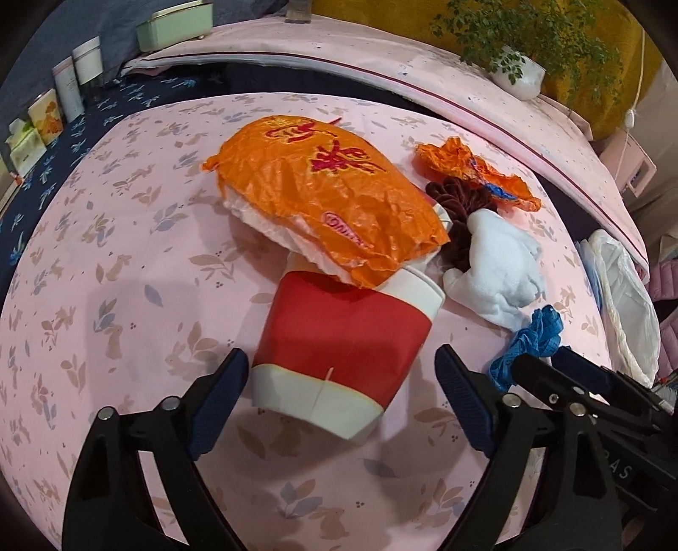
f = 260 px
<question>So how far away from us is the point at [524, 110] in this picture? (Unit: inches) Return JSON.</question>
<answer>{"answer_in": 15.9}</answer>
<question>How far is the point at [379, 157] from where the picture was taken? (Unit: inches) Return JSON.</question>
<answer>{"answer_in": 5.1}</answer>
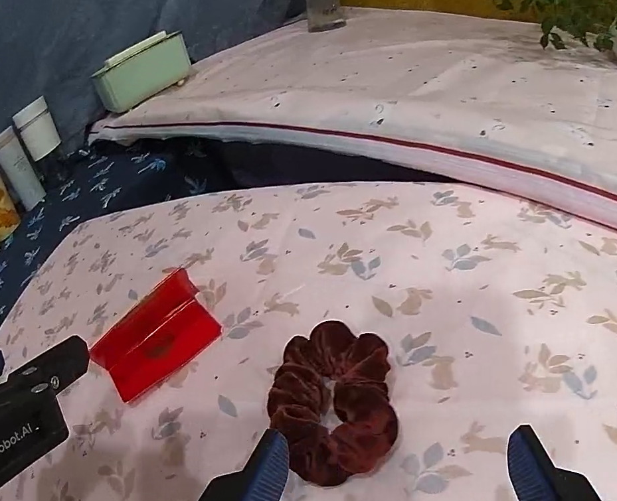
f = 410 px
<question>So how far away from us is the point at [439, 440] in this picture? (Unit: inches) Return JSON.</question>
<answer>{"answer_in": 7.2}</answer>
<question>How far is the point at [156, 413] from where the picture was taken? (Unit: inches) Return JSON.</question>
<answer>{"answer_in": 9.6}</answer>
